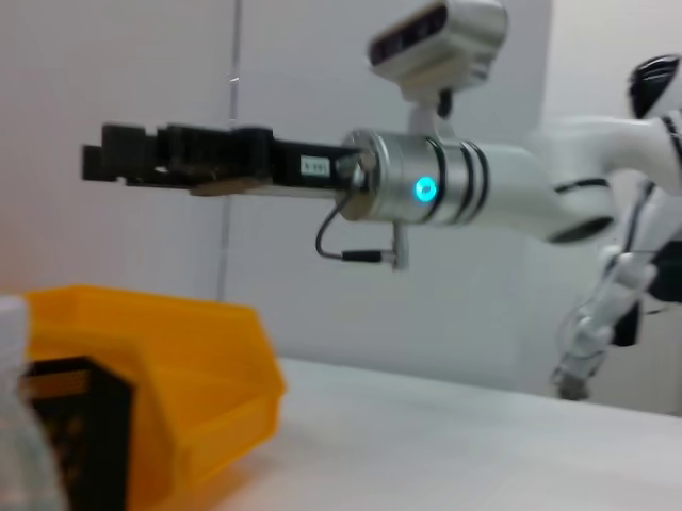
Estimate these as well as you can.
- point x=69, y=91/point x=419, y=289 closer to camera: Point x=69, y=91.
- point x=570, y=347 z distance from camera: 1891 mm.
- distance camera to point x=110, y=23: 641 mm.
- extra camera distance point x=646, y=220 compared to point x=519, y=234: 981 mm.
- point x=271, y=125 distance from lens: 864 mm.
- point x=110, y=23 to point x=570, y=347 straight line: 1618 mm.
